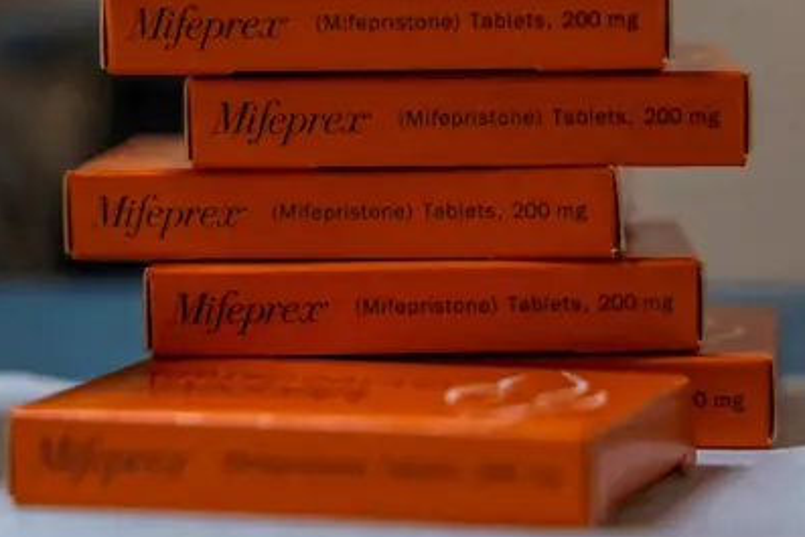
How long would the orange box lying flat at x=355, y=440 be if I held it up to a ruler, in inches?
4.3 inches.
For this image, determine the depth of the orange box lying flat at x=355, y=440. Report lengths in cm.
46.1 centimetres.
